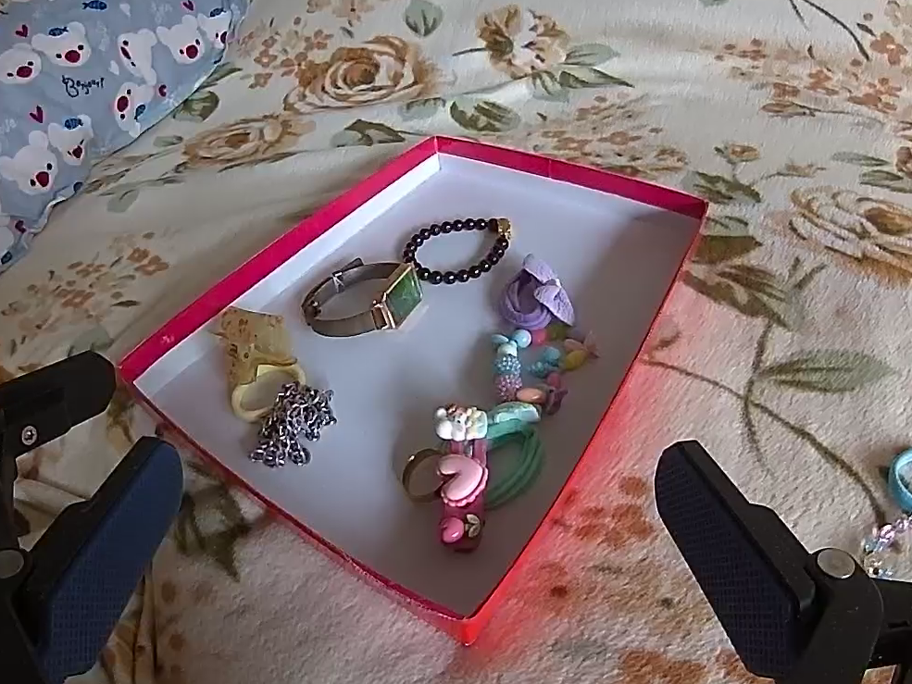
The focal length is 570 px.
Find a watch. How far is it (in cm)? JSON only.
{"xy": [400, 295], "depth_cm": 30.2}
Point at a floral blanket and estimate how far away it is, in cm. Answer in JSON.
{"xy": [878, 44], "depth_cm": 39.7}
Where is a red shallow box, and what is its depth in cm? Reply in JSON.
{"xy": [616, 237], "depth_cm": 34.4}
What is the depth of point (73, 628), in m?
0.057
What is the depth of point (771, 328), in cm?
26.4
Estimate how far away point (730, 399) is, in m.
0.232
